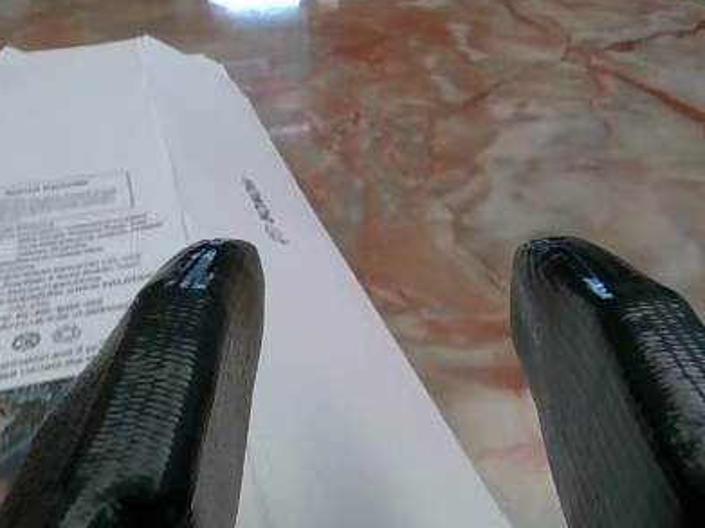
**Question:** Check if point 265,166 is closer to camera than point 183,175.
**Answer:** no

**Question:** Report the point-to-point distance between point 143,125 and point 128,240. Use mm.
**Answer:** 77 millimetres

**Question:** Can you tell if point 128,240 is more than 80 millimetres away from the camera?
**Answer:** yes

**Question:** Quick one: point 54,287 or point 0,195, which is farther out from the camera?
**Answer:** point 0,195

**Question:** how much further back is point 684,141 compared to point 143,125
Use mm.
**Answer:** 67 millimetres

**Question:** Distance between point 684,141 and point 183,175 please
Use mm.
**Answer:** 213 millimetres

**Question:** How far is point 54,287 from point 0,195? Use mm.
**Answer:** 49 millimetres

